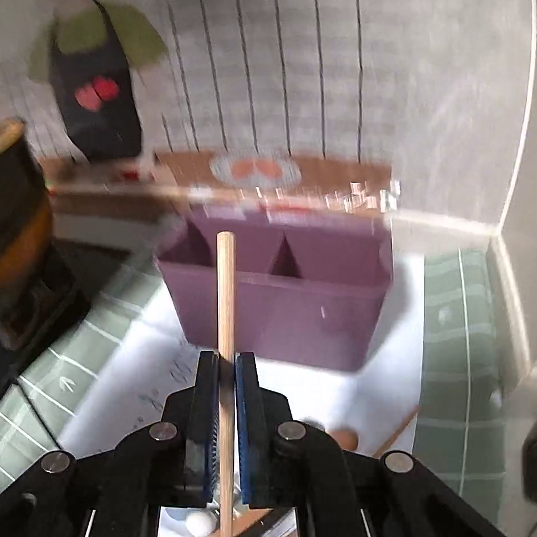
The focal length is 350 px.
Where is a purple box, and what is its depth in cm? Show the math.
Pixel: (300, 253)
Edges: (260, 356), (281, 211)
Span in the image = √((281 - 260)² + (356 - 211)²) = 147 px
True span ≈ 13.4 cm
Distance = focal length · true span / span in the image = 350 · 13.4 / 147 = 31.9 cm
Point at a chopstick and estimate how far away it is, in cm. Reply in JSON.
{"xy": [227, 505], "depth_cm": 14.3}
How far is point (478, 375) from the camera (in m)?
0.250
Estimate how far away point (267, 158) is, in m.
0.407
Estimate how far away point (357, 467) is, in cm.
6.8
